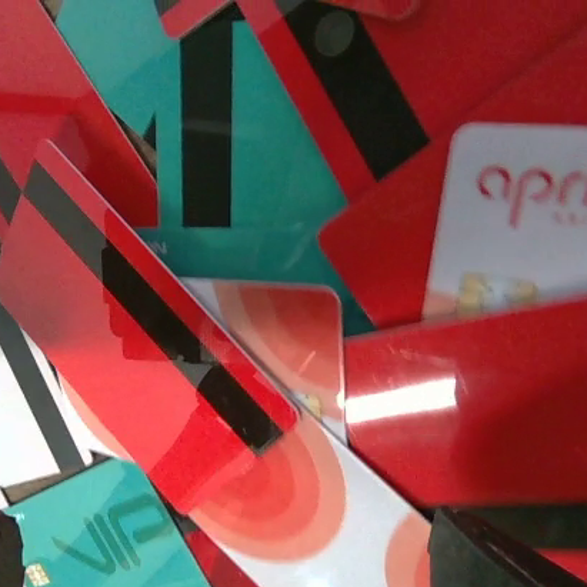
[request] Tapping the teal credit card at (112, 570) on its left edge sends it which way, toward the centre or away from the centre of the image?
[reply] toward the centre
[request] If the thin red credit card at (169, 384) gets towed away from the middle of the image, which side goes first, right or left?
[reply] left
